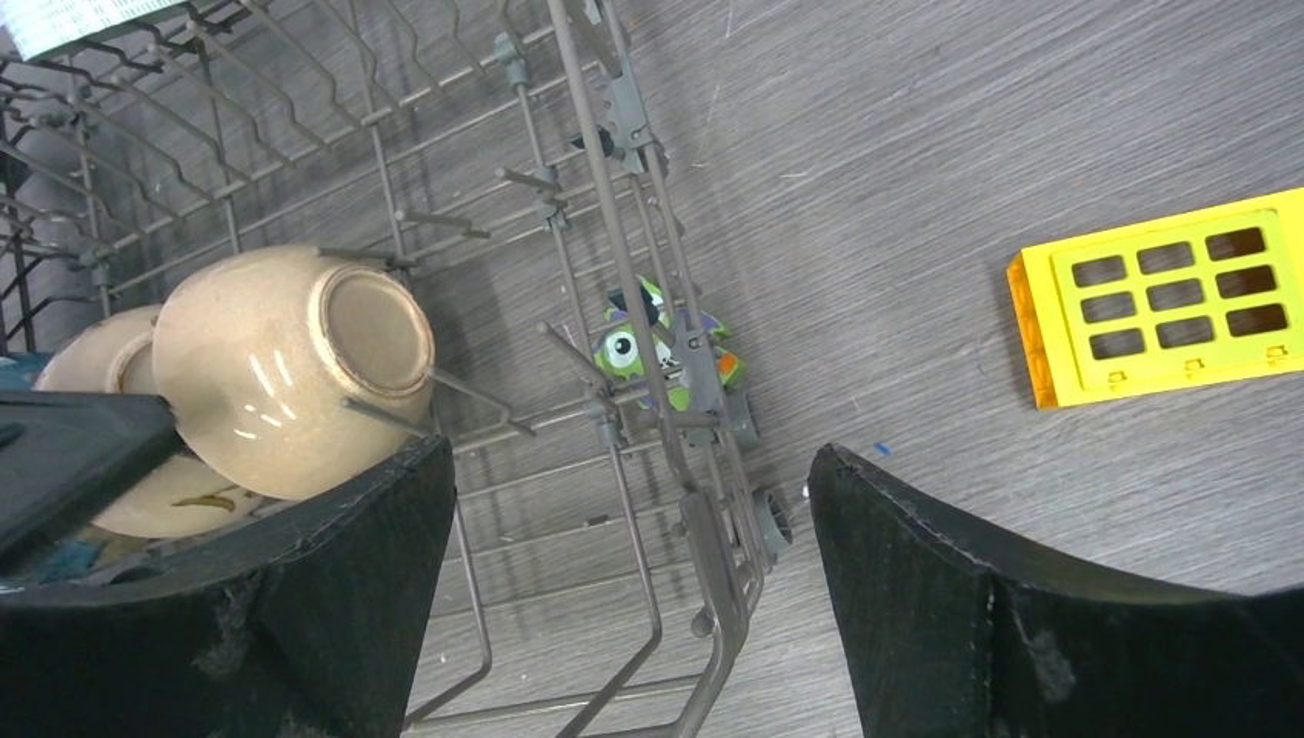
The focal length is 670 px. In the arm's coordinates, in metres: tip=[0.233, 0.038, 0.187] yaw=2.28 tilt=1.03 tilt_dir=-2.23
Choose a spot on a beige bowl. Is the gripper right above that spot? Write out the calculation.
Beige bowl: at (291, 331)
Spot straight below the gripper: (760, 459)
Error right in the image ≈ -0.161 m
Error up in the image ≈ 0.050 m
Image right, in the arm's axes = (cos(yaw), sin(yaw)) = (cos(2.28), sin(2.28)) = (-0.651, 0.759)
Image up, in the arm's axes = (-sin(yaw), cos(yaw)) = (-0.759, -0.651)
Move = error right × image right + error up × image up = -0.161 × (-0.651, 0.759) + 0.050 × (-0.759, -0.651) = (0.067, -0.155) m
New position = tip + move = (0.233, 0.038) + (0.067, -0.155) = (0.300, -0.117) m
Distance to move = √(0.067² + (-0.155)²) = 0.169 m
Lined up (within 0.02 m)? 0.169 ≥ 0.02, so no
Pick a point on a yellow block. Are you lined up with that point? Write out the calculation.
Yellow block: at (1157, 300)
Spot straight below the gripper: (760, 459)
Error right in the image ≈ 0.154 m
Error up in the image ≈ 0.057 m
Image right, in the arm's axes = (cos(yaw), sin(yaw)) = (cos(2.28), sin(2.28)) = (-0.651, 0.759)
Image up, in the arm's axes = (-sin(yaw), cos(yaw)) = (-0.759, -0.651)
Move = error right × image right + error up × image up = 0.154 × (-0.651, 0.759) + 0.057 × (-0.759, -0.651) = (-0.144, 0.080) m
New position = tip + move = (0.233, 0.038) + (-0.144, 0.080) = (0.089, 0.118) m
Distance to move = √((-0.144)² + 0.080²) = 0.165 m
Lined up (within 0.02 m)? 0.165 ≥ 0.02, so no
